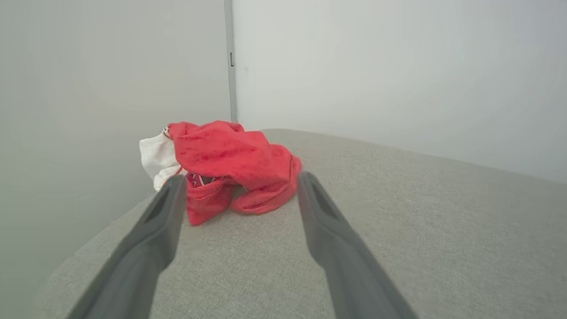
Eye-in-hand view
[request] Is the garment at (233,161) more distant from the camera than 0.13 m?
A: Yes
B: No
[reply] A
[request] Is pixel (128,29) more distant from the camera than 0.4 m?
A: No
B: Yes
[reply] B
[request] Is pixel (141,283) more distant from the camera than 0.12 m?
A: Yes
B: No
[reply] B
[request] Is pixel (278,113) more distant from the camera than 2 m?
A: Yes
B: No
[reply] B
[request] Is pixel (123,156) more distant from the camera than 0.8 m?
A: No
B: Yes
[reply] A
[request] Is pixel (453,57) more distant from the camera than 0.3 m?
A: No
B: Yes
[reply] B
